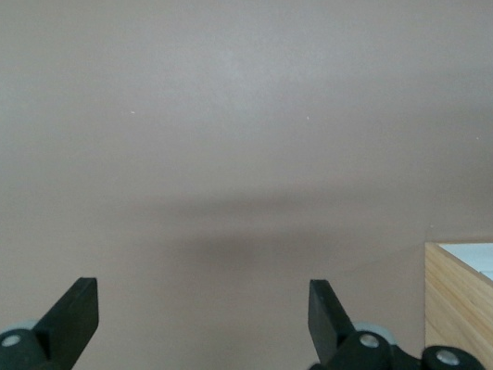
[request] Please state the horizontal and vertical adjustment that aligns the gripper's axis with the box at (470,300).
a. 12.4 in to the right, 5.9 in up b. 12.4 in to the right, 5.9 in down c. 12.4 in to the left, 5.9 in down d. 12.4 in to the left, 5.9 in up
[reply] b. 12.4 in to the right, 5.9 in down
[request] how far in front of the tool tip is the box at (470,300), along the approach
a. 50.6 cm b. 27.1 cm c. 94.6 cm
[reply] b. 27.1 cm
